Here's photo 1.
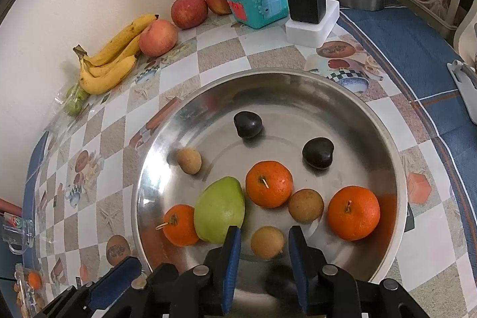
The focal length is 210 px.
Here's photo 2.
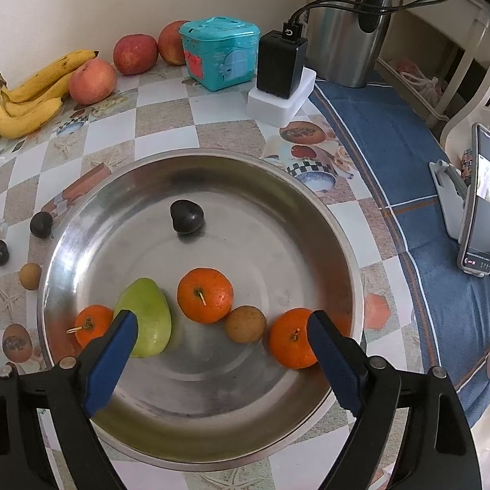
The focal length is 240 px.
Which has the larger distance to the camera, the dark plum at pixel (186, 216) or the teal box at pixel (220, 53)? The teal box
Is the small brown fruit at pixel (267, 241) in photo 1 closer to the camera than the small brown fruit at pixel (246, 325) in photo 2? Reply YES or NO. YES
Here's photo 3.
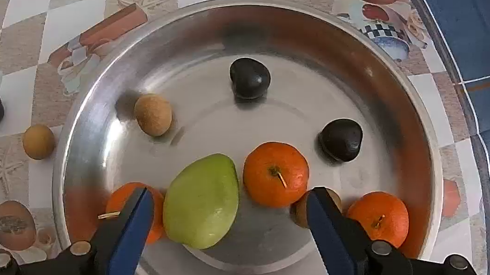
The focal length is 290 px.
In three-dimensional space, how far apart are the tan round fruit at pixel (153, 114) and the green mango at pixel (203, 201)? Approximately 2.5 in
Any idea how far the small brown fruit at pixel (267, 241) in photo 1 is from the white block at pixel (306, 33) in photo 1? Approximately 9.5 in
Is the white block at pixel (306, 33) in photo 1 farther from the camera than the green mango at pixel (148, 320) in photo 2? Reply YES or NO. YES
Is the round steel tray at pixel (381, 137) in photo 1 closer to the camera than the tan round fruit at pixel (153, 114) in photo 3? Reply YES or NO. YES
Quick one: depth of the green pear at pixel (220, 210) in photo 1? Approximately 5.7 in
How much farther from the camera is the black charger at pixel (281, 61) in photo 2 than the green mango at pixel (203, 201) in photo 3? 1.3 in
